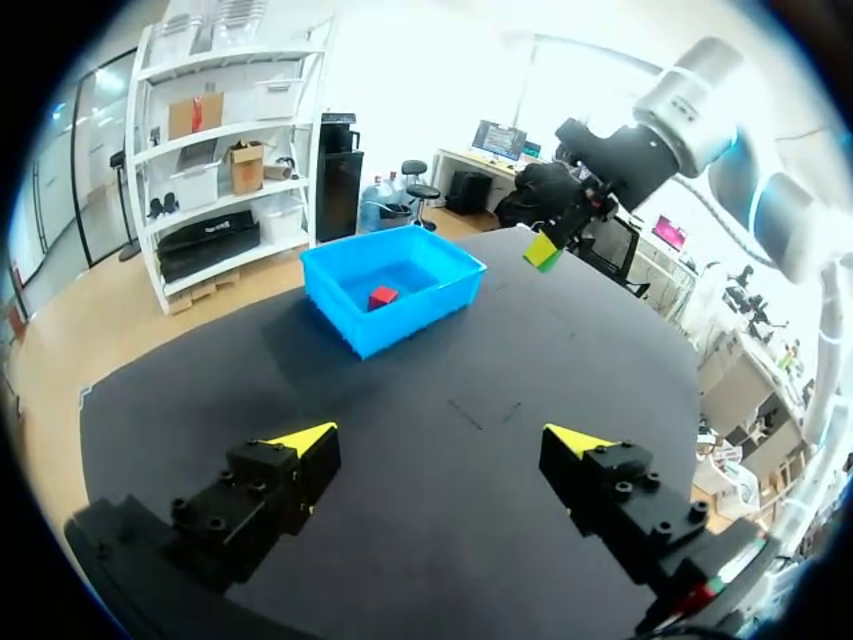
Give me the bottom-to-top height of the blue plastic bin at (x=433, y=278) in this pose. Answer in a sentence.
As it sits, the blue plastic bin at (x=433, y=278) is 7.3 cm tall.
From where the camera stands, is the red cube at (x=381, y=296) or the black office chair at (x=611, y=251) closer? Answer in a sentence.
From the camera's viewpoint, the closer of the red cube at (x=381, y=296) and the black office chair at (x=611, y=251) is the red cube.
